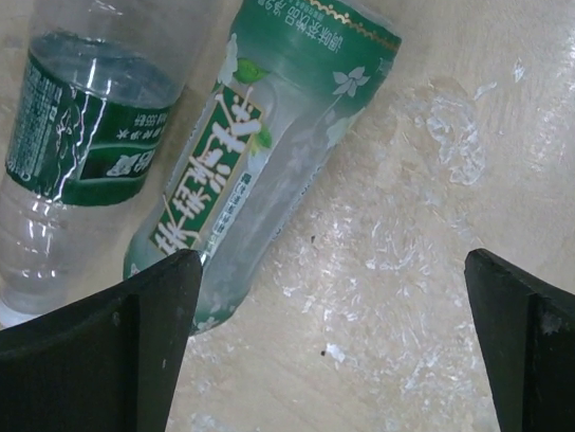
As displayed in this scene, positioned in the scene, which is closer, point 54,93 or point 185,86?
point 54,93

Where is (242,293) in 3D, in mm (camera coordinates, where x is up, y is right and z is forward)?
(-38, -22, 230)

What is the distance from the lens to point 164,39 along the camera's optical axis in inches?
9.24

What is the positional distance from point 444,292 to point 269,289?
10.5cm

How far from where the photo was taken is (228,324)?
29.8 centimetres

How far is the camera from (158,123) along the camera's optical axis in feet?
0.700

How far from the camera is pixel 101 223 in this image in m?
0.236

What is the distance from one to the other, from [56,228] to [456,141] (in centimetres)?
19.7

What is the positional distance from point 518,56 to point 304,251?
0.150m

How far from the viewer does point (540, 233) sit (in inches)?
9.14

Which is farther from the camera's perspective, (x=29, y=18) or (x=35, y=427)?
(x=29, y=18)

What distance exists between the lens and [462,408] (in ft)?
0.946

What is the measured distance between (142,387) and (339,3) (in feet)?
0.426

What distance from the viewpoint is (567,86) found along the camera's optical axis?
202 millimetres

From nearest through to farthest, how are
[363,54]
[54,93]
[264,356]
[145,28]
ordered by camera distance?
[363,54] → [54,93] → [145,28] → [264,356]

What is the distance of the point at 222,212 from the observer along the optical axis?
0.637 feet

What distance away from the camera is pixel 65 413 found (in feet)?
0.267

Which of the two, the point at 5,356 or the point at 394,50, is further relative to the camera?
the point at 394,50

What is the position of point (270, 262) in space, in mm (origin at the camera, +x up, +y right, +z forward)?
(-27, -10, 274)

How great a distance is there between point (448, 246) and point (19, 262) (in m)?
0.220

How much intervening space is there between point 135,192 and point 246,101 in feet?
0.294

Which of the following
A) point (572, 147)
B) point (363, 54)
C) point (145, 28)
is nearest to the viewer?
point (363, 54)

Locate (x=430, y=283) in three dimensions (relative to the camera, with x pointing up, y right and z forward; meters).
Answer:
(-0.039, 0.083, 0.257)
